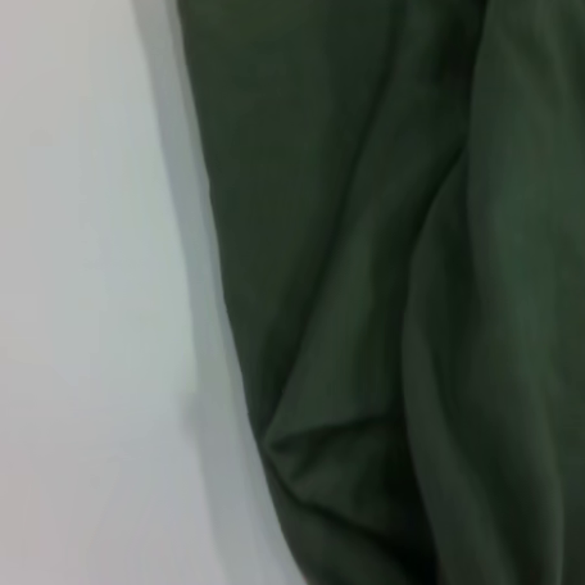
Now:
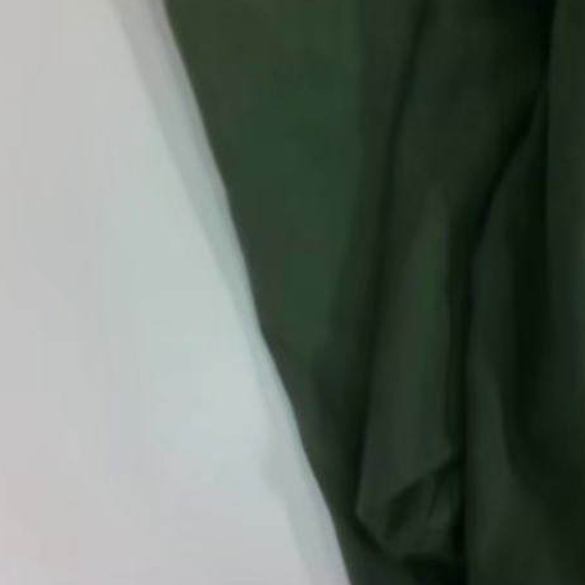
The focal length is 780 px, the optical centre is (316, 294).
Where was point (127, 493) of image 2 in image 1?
out of view
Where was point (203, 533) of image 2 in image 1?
out of view
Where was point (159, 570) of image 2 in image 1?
out of view
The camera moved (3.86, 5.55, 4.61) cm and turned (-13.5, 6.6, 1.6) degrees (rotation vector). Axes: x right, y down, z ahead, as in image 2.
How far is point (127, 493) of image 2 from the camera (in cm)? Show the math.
In image 1: out of view, so can't triangulate
Depth ≈ 17.7 cm
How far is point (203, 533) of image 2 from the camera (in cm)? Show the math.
In image 1: out of view, so can't triangulate
Depth ≈ 18.2 cm
